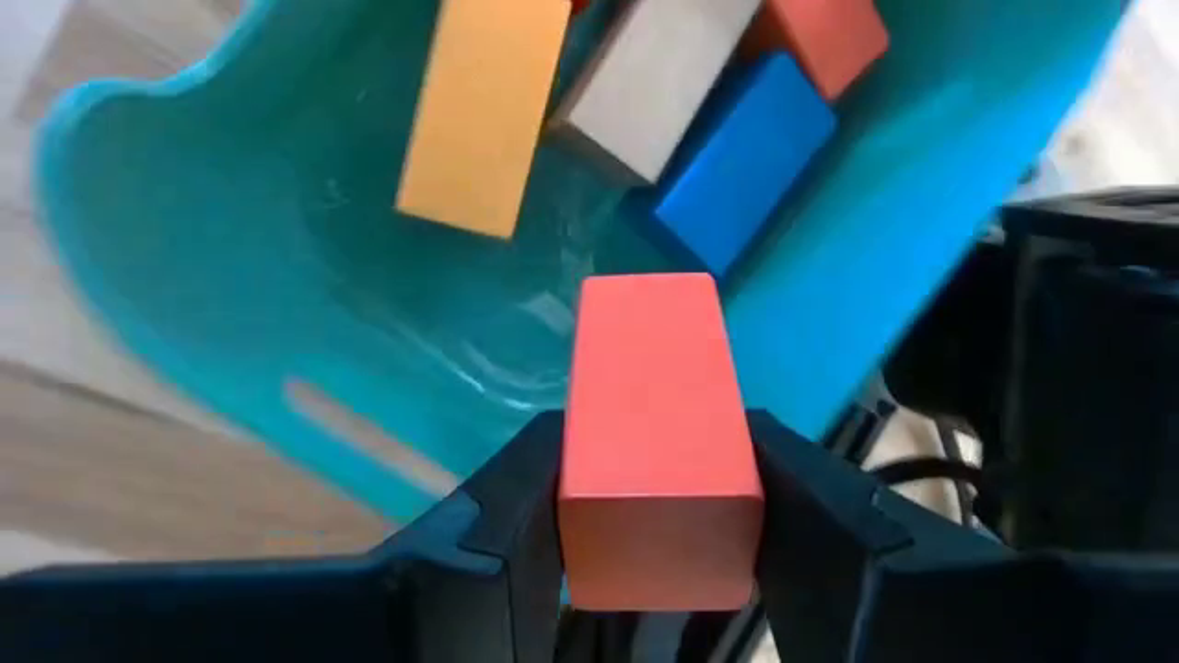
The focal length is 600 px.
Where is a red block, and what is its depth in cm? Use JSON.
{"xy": [660, 500], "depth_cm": 8.2}
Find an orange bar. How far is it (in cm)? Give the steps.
Position in the image: (498, 35)
Endpoints: (422, 91), (540, 121)
Size in the image = sqrt((540 - 422)^2 + (121 - 91)^2) = 122 px
Real size: about 2.9 cm
Depth = focal length * real size / size in the image = 600 * 2.9 / 122 = 14.3 cm
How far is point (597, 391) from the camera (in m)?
0.097
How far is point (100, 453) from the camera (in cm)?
16.4
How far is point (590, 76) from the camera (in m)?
0.155
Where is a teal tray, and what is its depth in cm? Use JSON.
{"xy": [255, 273], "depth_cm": 16.6}
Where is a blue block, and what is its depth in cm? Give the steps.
Position in the image: (767, 126)
Endpoints: (675, 248), (802, 76)
Size in the image = sqrt((802 - 675)^2 + (248 - 76)^2) = 214 px
Real size: about 6.3 cm
Depth = focal length * real size / size in the image = 600 * 6.3 / 214 = 17.7 cm
